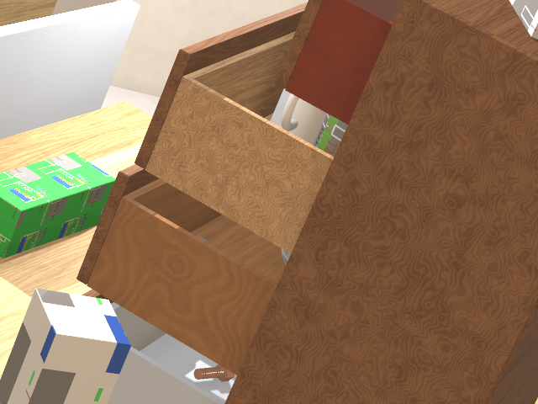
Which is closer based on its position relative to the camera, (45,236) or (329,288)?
(329,288)

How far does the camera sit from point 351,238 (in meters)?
1.749

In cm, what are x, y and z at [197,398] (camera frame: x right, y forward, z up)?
(-6.9, 187.4, -18.9)

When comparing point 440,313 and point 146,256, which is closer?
point 440,313

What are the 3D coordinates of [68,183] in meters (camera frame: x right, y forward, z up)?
(-0.236, 2.291, 0.022)

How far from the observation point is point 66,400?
1730 millimetres

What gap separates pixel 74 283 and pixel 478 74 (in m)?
0.713

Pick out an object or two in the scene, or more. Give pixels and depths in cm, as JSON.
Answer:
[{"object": "box", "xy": [50, 201], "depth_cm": 222.9}]

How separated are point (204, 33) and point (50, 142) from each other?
254.6 centimetres

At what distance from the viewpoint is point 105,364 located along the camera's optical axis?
67.89 inches

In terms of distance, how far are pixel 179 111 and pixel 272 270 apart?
32.5 centimetres

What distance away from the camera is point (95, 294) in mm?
1915

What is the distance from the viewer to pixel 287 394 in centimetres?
181.2

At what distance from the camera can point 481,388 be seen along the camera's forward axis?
5.685 ft

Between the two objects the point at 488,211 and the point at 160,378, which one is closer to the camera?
the point at 488,211

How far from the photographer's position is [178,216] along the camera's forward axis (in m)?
2.019

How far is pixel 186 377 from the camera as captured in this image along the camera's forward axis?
2.095m

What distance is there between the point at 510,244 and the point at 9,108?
3.387 ft
